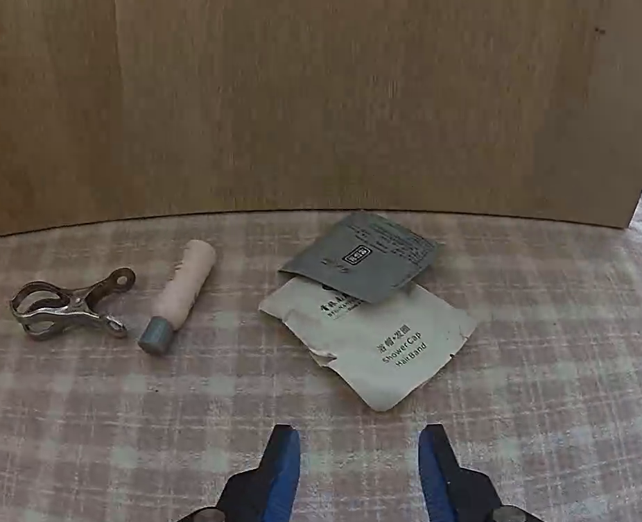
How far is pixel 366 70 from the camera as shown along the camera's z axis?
231mm

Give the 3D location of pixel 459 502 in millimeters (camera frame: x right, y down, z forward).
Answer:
(28, 49, 74)

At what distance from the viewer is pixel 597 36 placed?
20.4 cm

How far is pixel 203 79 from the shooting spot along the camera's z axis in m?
0.23

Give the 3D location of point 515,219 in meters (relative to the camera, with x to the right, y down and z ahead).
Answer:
(0.141, -0.034, 0.290)

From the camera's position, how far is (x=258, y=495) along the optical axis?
0.262ft

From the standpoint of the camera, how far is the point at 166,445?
0.18 m

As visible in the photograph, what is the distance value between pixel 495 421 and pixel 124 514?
0.610 feet

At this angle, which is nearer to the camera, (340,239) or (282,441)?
(282,441)

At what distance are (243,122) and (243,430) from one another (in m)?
0.17

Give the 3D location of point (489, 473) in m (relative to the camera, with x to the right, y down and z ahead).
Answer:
(0.078, 0.097, 0.170)

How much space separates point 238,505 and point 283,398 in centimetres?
12.2

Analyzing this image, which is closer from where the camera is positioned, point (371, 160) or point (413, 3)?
point (413, 3)

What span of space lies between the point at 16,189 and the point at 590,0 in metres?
0.41

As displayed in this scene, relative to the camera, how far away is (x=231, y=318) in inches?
9.02

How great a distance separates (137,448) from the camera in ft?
0.58

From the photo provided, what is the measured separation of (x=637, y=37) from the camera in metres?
0.20

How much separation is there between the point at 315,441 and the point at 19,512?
16.4 centimetres

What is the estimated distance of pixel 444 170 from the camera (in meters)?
0.27

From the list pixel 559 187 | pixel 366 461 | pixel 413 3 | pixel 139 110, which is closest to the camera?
pixel 366 461

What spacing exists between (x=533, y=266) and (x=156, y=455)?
25.1 cm

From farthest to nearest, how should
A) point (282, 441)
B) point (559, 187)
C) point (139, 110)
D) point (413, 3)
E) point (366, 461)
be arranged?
point (559, 187)
point (139, 110)
point (413, 3)
point (366, 461)
point (282, 441)

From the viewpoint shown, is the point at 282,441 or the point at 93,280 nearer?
the point at 282,441
